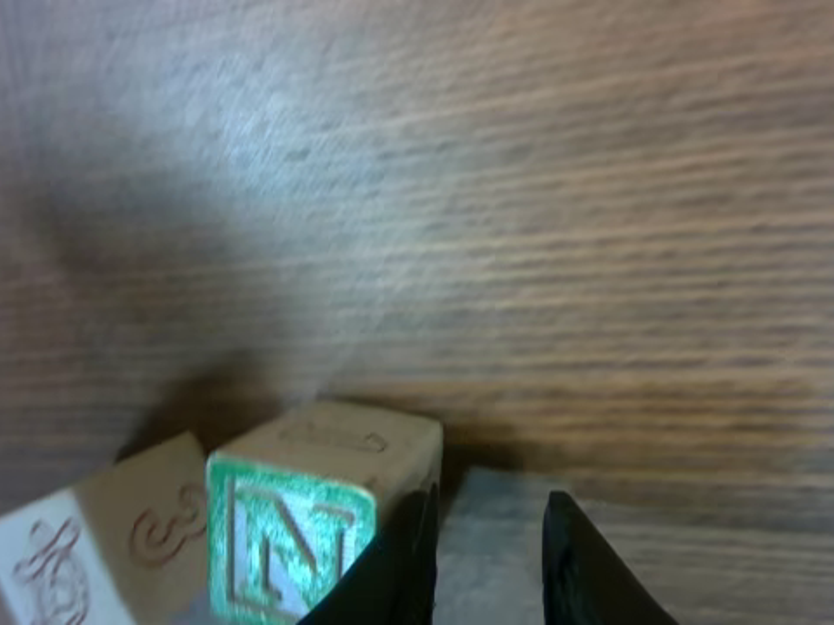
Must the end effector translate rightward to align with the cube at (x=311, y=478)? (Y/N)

N

